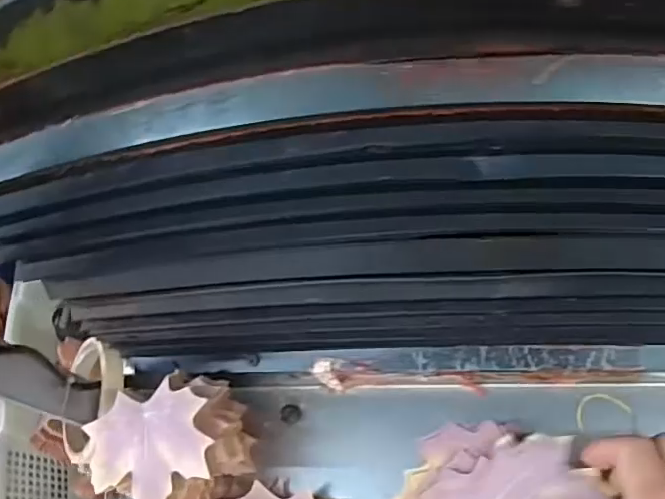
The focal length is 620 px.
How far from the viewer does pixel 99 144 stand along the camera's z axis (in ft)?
0.734

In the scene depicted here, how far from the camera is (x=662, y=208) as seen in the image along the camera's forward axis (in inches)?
8.18

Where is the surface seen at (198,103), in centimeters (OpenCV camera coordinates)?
(-4.7, -5.0, 20.3)

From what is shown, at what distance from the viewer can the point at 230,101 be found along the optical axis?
201mm

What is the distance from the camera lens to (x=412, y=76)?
18.2cm

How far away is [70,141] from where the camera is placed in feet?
0.735

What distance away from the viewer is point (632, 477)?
244 millimetres

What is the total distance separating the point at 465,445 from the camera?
1.016 ft

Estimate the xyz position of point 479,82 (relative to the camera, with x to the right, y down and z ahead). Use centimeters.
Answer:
(4.1, -5.1, 17.8)

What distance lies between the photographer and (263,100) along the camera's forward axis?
0.651 feet

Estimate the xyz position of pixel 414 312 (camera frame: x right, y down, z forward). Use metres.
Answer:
(0.041, 0.032, 0.308)

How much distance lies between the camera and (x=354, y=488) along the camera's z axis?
0.358 metres
